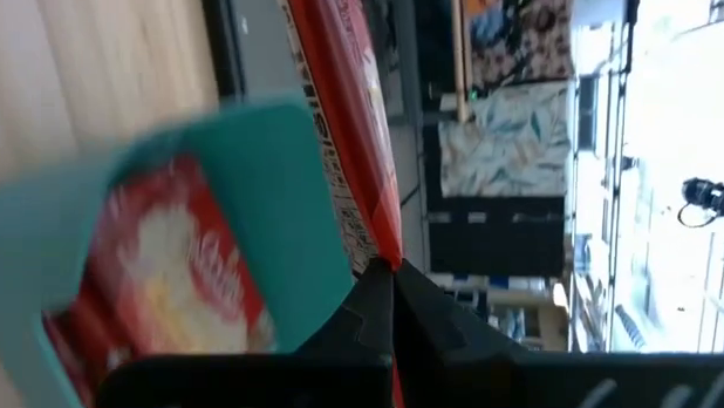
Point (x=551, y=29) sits 329.6 cm from the camera.
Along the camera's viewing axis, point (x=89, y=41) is 23.0 cm out.
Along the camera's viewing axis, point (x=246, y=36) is 36.6 cm out.
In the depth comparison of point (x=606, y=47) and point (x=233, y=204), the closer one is point (x=233, y=204).
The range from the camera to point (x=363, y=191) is 10.1 cm.
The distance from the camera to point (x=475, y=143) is 403.3 cm.
